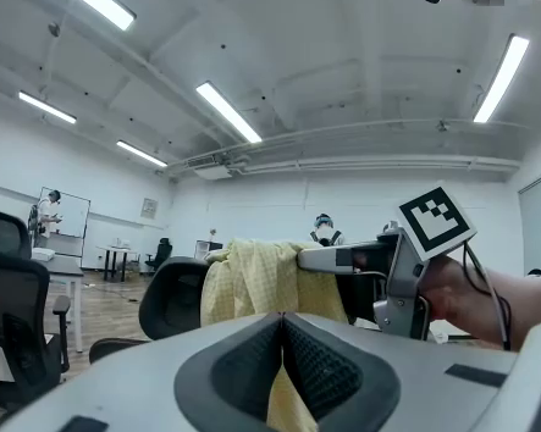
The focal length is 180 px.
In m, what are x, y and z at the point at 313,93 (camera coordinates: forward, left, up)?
(2.762, -0.710, 2.092)

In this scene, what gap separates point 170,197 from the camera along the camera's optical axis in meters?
5.795

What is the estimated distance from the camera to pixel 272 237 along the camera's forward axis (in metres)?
3.718

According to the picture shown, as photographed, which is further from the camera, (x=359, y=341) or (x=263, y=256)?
(x=263, y=256)

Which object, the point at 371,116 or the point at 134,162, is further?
the point at 134,162

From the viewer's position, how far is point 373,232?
2867 mm

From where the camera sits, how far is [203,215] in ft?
16.002

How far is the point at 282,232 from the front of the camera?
364.1cm

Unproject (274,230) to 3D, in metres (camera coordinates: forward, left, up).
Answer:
(3.741, -0.074, -0.287)

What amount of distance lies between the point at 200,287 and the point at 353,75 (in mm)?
3310

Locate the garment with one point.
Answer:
[252, 278]

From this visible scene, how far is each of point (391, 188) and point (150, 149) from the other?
222.41 inches

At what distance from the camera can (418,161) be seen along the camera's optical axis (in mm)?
2414

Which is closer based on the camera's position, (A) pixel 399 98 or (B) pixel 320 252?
(B) pixel 320 252

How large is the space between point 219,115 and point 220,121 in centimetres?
13.9

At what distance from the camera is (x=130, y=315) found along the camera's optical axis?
85.45 inches

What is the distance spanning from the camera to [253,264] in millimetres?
219

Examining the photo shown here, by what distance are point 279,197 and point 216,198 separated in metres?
1.830
